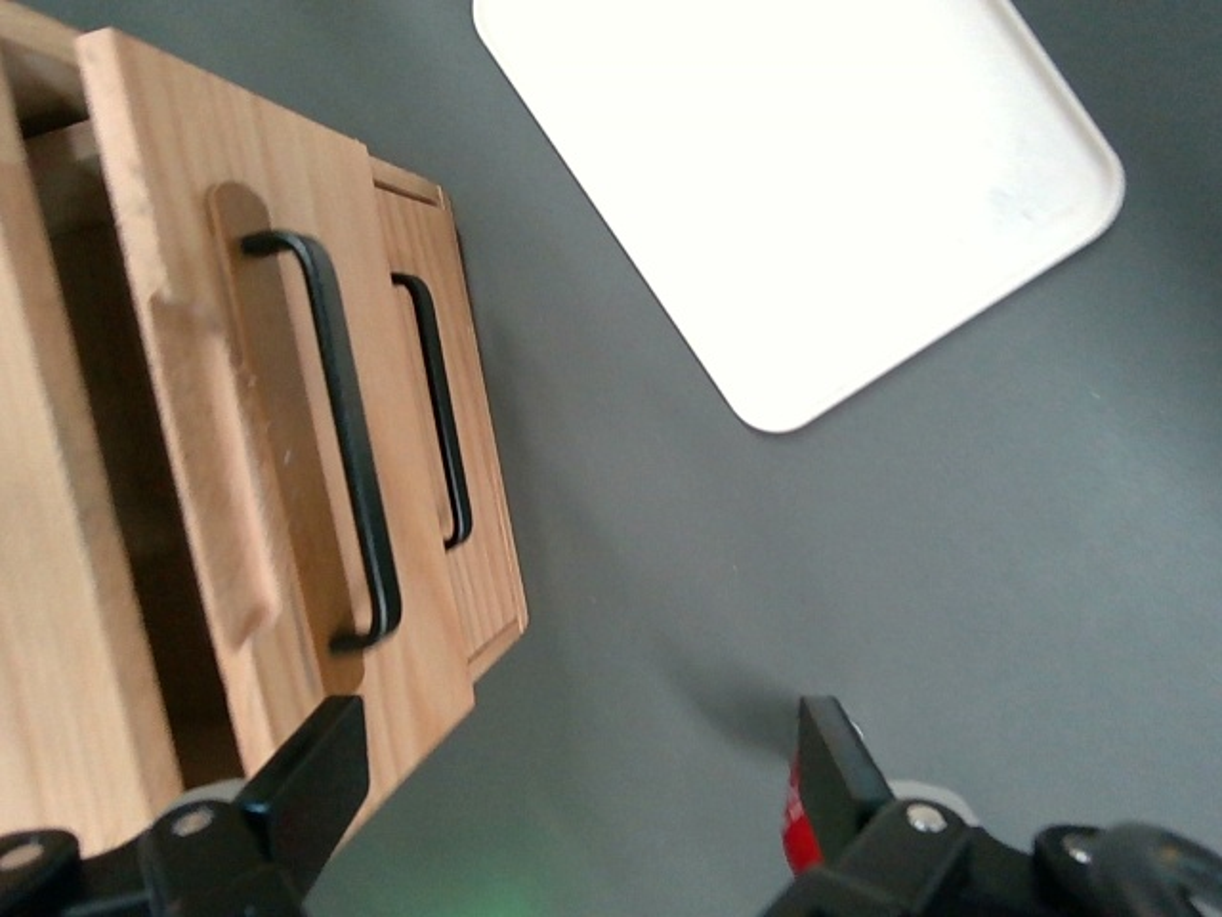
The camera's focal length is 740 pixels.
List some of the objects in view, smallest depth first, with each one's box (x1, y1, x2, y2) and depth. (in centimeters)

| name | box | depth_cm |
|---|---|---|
| wooden drawer cabinet | [0, 4, 525, 850] | 27.1 |
| white tray | [474, 0, 1123, 432] | 48.4 |

